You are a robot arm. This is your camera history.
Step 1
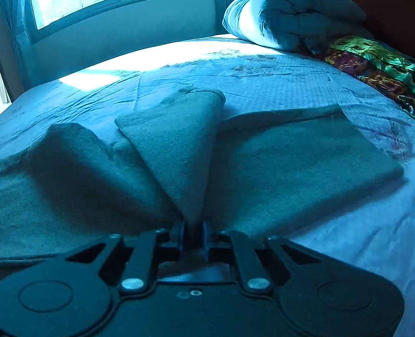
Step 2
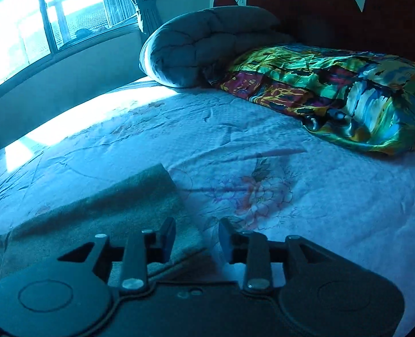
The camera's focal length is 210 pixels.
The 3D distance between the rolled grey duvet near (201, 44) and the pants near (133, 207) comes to 0.62m.
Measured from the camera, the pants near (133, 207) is 0.23m away.
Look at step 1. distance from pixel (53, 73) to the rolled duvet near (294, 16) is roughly 1.76m
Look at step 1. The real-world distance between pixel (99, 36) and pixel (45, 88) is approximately 0.72m.
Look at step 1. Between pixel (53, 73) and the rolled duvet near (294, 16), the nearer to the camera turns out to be the rolled duvet near (294, 16).
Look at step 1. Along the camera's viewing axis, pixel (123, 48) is 1.39m out.
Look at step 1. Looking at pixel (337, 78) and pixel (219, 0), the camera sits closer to pixel (337, 78).
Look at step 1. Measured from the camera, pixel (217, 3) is 1.35m away.
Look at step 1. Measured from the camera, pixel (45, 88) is 0.87m away.
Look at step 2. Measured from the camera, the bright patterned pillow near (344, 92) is 0.29m away.
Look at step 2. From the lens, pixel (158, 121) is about 0.47m away.
